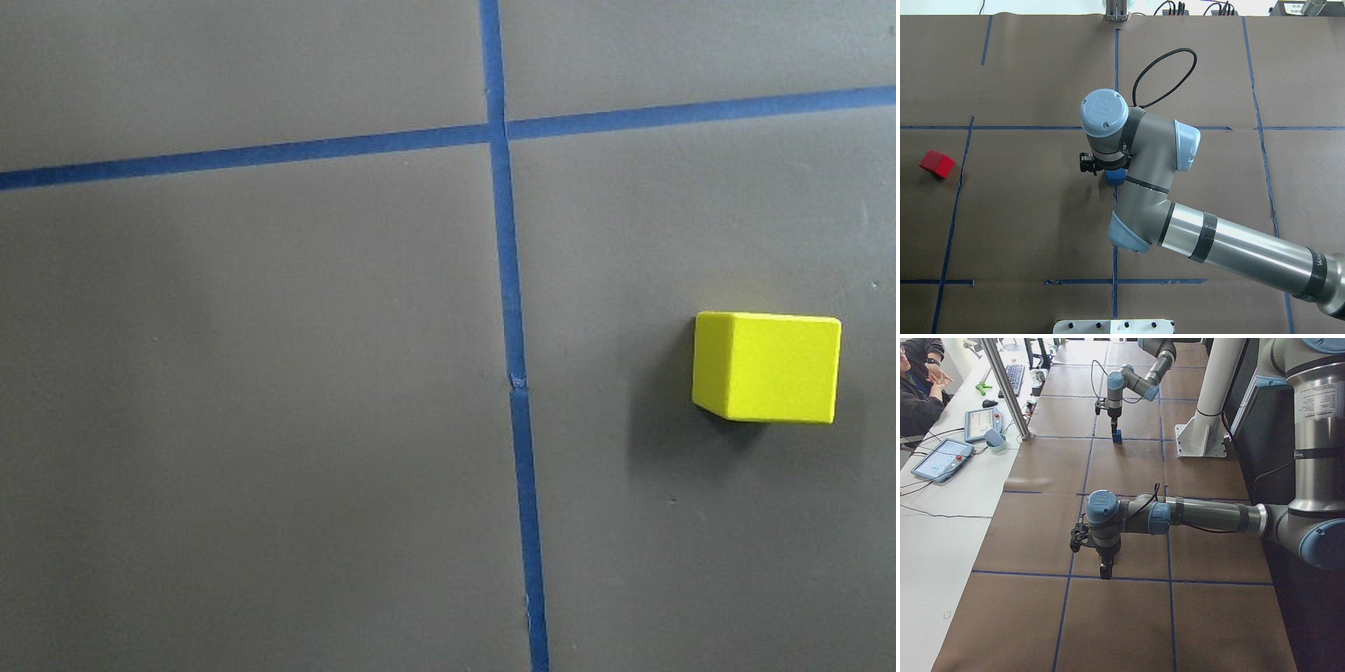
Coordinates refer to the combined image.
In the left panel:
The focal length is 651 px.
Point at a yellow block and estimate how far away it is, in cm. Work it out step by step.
Location: (770, 367)
Edges: (763, 422), (768, 314)
Apparent size = √((768 − 763)² + (422 − 314)²) = 108 px
True size ≈ 4.9 cm
Distance from the camera = focal length × true size ÷ apparent size = 651 × 4.9 ÷ 108 = 29.5 cm
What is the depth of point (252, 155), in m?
0.350
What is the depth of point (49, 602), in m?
0.367
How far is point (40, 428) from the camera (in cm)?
36.3
